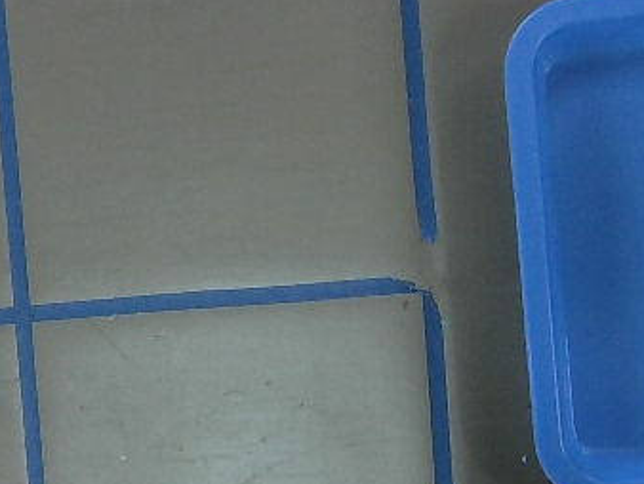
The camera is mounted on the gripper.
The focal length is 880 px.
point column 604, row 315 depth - 19.1 in.
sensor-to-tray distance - 18.0 in.
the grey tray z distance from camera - Not in this picture.
